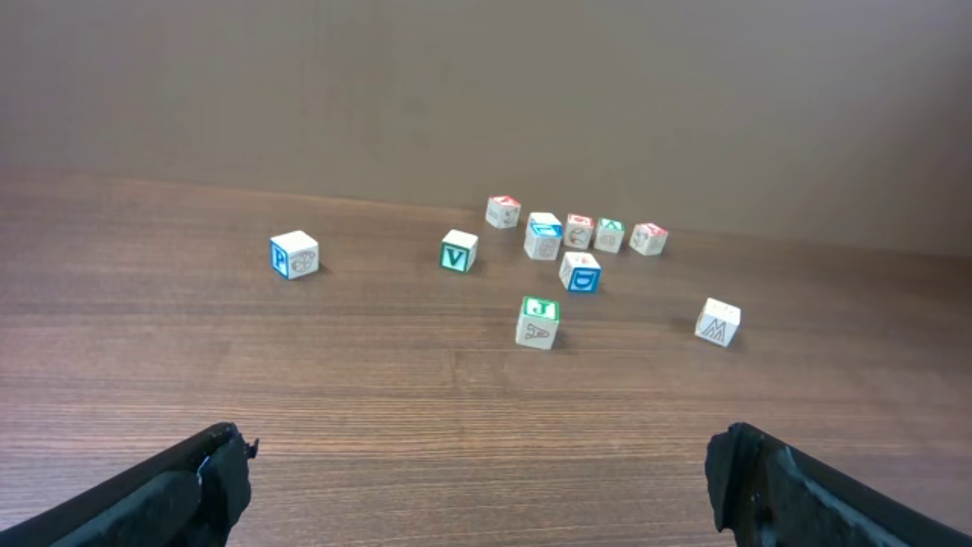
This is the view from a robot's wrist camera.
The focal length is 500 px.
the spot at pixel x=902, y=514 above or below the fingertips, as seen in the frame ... below
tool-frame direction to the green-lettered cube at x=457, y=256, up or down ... down
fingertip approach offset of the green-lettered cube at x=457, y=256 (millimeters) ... 372
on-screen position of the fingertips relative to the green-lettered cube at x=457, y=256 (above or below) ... below
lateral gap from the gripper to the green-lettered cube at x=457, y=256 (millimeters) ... 29 left
